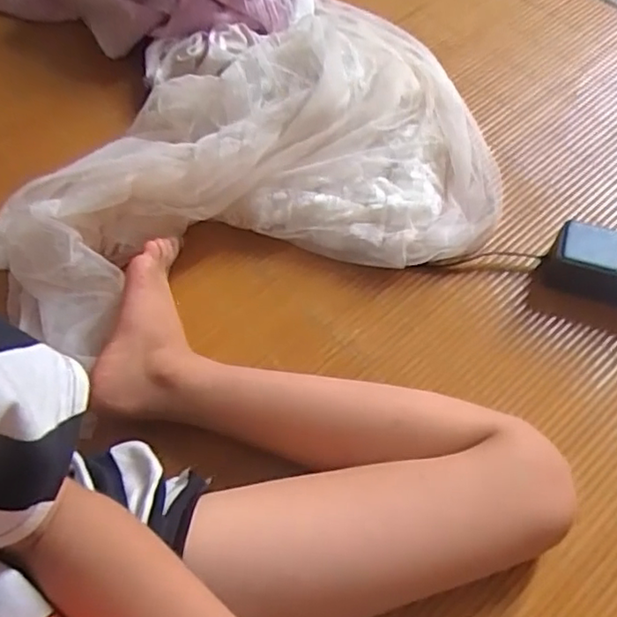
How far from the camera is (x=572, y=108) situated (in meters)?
0.777

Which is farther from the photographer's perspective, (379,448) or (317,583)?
(379,448)

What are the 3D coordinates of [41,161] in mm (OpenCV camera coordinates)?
(-336, -184, 776)

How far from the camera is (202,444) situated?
51.8 cm

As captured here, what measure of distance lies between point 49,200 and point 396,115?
1.227 feet

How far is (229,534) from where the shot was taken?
0.397 metres

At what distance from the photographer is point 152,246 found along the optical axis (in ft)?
1.856

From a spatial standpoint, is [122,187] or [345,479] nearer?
[345,479]

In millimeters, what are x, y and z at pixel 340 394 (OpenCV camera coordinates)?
(26, 69, 476)

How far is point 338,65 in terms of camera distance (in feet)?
2.247

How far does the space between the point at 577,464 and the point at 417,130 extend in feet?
1.305

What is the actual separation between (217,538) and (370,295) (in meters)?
0.285

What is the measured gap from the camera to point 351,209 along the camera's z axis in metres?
0.623

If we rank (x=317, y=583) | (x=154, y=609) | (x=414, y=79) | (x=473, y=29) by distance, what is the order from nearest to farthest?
(x=154, y=609) → (x=317, y=583) → (x=414, y=79) → (x=473, y=29)

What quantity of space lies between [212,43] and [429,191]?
33.7 centimetres

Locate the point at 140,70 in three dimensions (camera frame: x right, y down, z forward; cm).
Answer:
(-21.3, -30.3, 78.6)

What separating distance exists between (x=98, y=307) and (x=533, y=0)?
72.1 cm

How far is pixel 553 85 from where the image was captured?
2.527 feet

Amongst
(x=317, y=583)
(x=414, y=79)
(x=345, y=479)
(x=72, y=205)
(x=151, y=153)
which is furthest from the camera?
(x=414, y=79)

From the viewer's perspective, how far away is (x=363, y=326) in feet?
1.886

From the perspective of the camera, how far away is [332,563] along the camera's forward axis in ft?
1.255

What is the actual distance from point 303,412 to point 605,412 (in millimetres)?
283

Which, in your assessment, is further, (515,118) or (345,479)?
(515,118)
